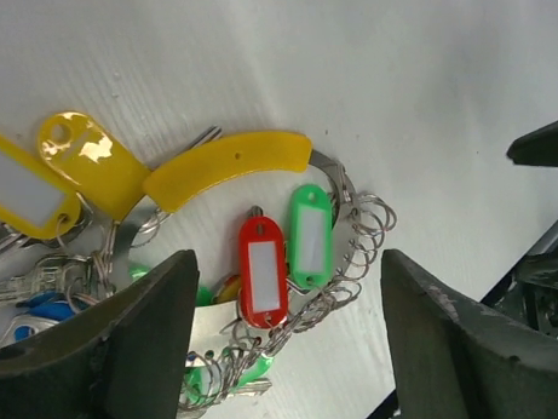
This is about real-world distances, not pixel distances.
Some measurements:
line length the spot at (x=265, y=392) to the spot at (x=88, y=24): 0.180 m
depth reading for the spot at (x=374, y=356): 0.279 m
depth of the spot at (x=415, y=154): 0.267 m
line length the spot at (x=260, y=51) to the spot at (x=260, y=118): 0.028 m
